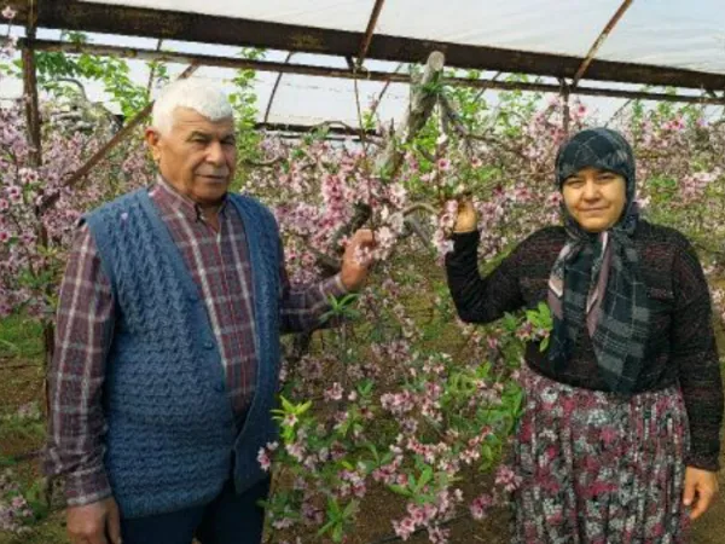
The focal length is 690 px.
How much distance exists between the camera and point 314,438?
2268mm

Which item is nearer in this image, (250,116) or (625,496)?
(625,496)

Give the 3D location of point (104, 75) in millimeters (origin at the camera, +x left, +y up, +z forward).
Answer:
(1816, 1382, 4838)

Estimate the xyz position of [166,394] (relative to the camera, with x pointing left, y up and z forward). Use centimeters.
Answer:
(56, -35, 195)

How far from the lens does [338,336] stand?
285 centimetres

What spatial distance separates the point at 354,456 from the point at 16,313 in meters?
2.01

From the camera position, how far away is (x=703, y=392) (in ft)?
7.87

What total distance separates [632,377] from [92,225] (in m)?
1.78

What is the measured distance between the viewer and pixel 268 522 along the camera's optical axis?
2662mm

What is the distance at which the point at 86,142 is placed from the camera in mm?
6447

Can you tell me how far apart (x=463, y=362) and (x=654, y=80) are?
13.8 feet

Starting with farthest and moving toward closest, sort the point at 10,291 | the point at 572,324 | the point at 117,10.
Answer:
the point at 117,10 > the point at 10,291 > the point at 572,324

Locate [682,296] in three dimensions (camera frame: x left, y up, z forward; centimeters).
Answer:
(-109, -8, 233)

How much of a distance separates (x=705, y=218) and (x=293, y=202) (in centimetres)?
631

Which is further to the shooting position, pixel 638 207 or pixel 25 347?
pixel 25 347

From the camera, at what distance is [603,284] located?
7.73 ft

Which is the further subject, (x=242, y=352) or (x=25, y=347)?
(x=25, y=347)

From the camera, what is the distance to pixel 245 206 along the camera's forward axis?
223cm

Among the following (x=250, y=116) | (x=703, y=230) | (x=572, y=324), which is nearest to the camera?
(x=572, y=324)

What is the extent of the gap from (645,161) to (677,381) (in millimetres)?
3295

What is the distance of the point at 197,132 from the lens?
6.44 ft

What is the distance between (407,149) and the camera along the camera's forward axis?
8.34ft

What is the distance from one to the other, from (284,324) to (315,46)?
10.6 feet
